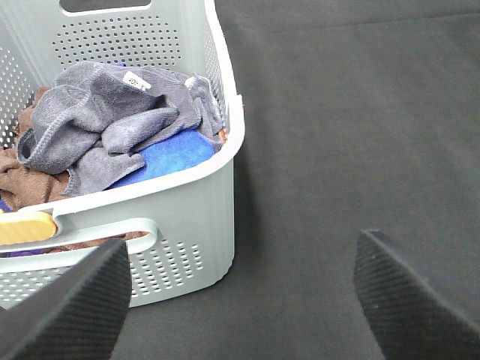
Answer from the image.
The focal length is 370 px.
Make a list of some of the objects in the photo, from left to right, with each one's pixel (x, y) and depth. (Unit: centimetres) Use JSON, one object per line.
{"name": "brown cloth", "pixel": [21, 186], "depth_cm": 36.9}
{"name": "gray cloth", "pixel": [89, 124], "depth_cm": 39.2}
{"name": "blue cloth", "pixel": [186, 149], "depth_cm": 41.0}
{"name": "white plastic laundry basket", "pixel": [187, 215], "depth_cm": 25.4}

